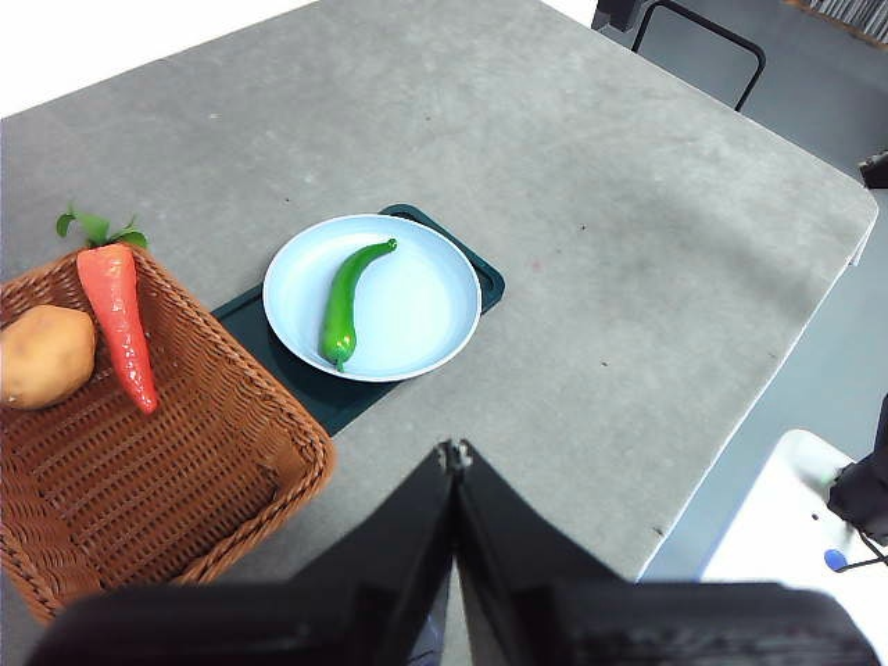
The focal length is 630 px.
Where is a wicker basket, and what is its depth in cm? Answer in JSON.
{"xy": [121, 496], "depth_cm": 45.8}
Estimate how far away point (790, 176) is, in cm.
83.4
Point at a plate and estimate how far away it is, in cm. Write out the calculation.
Location: (418, 297)
Edge pixels: (264, 298), (480, 298)
Size in pixels = 480 − 264 = 216 px
Physical size ≈ 20.2 cm
Distance from the camera = focal length × physical size ÷ size in pixels = 630 × 20.2 ÷ 216 = 58.9 cm
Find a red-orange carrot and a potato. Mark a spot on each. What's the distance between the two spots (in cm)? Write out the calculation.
Red-orange carrot: at (106, 269), depth ≈ 49.3 cm
Potato: at (47, 347), depth ≈ 45.8 cm
Gap across the image ≈ 6.4 cm
Depth gap = 49.3 − 45.8 = 3.5 cm
Straight-line distance = √(gap across the image² + depth gap²) = √(6.4² + 3.5²) = 7.3 cm
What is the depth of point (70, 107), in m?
0.70
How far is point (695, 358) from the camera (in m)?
0.63
